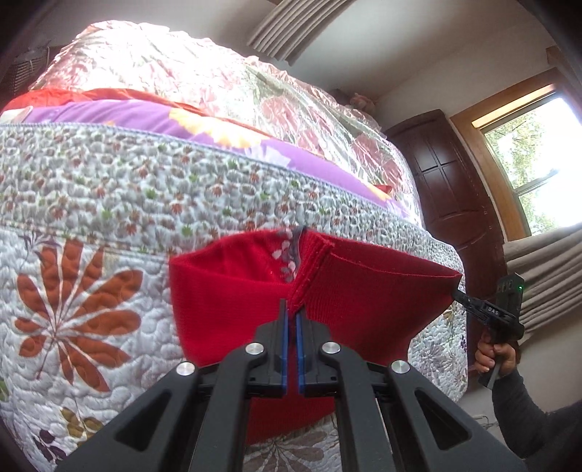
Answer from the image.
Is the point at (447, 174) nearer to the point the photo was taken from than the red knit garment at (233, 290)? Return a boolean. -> false
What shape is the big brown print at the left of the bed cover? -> A flower with long petals
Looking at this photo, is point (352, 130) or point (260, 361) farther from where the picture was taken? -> point (352, 130)
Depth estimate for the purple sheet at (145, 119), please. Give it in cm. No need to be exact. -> 23
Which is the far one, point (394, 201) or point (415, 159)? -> point (415, 159)
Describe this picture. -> A wrist camera looks down at a gripper over a red cloth on a flower-patterned bed cover, with a second gripper at the right pulling on the cloth and a window behind it.
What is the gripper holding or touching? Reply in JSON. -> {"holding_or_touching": "red cloth"}
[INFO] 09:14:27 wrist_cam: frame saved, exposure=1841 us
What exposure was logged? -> 1841 us
